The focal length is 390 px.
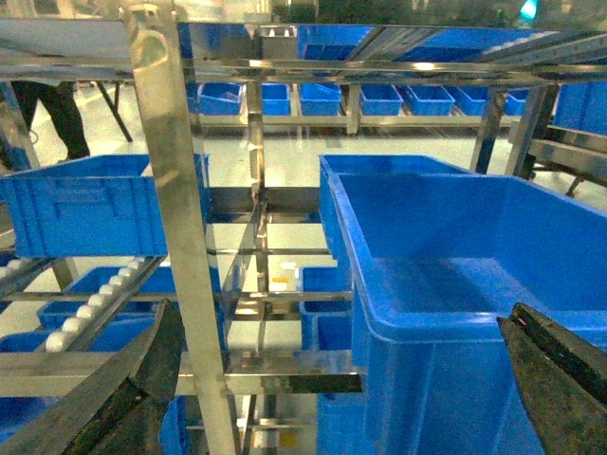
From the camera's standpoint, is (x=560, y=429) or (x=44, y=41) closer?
(x=560, y=429)

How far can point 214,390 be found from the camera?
0.478 m

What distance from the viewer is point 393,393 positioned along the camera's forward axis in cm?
29.5

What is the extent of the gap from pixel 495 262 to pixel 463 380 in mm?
533

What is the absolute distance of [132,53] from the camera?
0.280m

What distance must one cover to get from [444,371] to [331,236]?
20.45 inches

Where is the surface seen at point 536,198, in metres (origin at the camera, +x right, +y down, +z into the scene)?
(0.375, -0.063, 0.644)

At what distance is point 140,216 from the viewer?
2.476 feet

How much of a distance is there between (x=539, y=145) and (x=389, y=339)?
995 millimetres

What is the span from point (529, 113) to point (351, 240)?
2.974 feet

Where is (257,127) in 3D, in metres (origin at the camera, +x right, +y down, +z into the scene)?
(-0.151, -0.297, 1.050)

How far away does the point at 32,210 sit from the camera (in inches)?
29.22

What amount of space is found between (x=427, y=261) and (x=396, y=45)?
1.425 feet

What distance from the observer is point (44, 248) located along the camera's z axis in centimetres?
76.4

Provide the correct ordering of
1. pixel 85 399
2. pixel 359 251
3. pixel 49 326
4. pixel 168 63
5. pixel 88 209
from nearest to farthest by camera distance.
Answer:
pixel 85 399 → pixel 168 63 → pixel 359 251 → pixel 88 209 → pixel 49 326

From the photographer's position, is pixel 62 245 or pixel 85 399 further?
pixel 62 245

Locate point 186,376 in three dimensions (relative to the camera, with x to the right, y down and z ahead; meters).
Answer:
(-0.152, 0.170, 0.462)

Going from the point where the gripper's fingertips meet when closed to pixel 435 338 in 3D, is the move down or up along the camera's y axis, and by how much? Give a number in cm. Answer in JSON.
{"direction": "down", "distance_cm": 4.8}

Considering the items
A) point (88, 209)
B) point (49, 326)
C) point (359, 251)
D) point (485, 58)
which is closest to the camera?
point (359, 251)

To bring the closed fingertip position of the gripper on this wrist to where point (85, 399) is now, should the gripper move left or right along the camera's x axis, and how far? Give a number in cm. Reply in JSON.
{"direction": "left", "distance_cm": 5.1}

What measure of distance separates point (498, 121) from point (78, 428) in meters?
1.202

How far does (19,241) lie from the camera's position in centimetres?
76.4

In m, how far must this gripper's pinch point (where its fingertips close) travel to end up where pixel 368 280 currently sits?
0.219

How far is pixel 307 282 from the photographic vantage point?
4.297ft

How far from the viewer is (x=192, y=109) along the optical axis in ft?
1.038

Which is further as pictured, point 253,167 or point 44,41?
point 253,167

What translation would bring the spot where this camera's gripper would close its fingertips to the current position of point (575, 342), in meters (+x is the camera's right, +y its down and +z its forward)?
(0.049, 0.001, -0.016)
